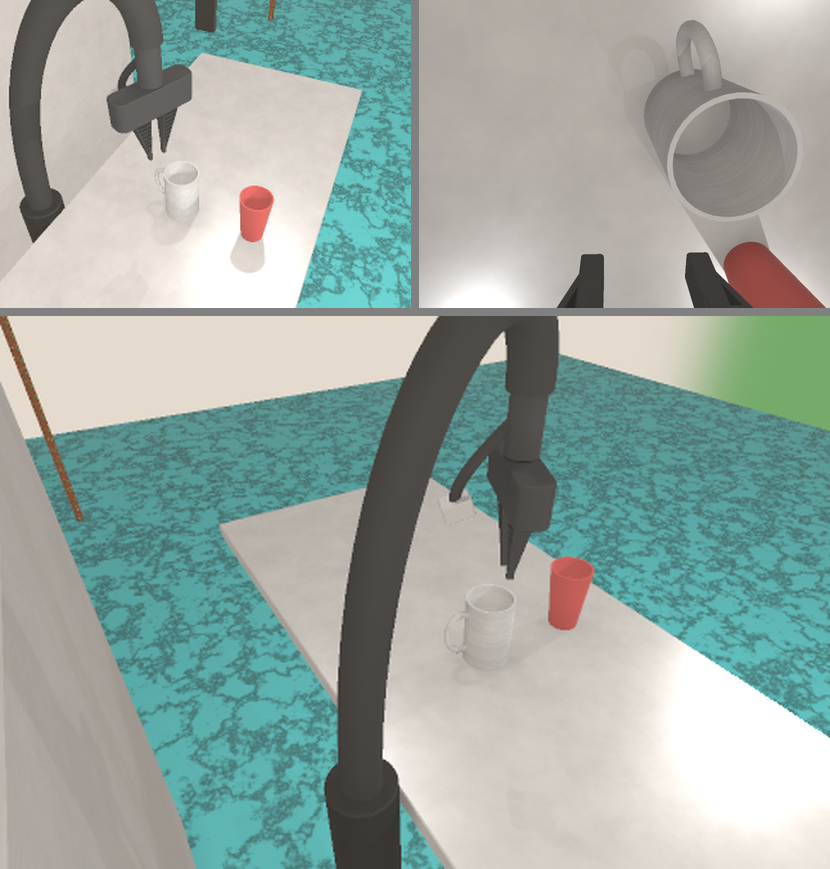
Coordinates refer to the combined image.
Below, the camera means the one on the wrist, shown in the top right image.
Which way should you move, and how far in each direction, so you point directly at the cup near [765, 279]? Roughly is fine. 11 cm to the right; 12 cm down.
How far are the fingers' ends from the mug near [723, 140]? Roughly is fine. 20 cm.
how far forward must the claw go to be level with the cup near [765, 279]
Roughly is fine. 14 cm.
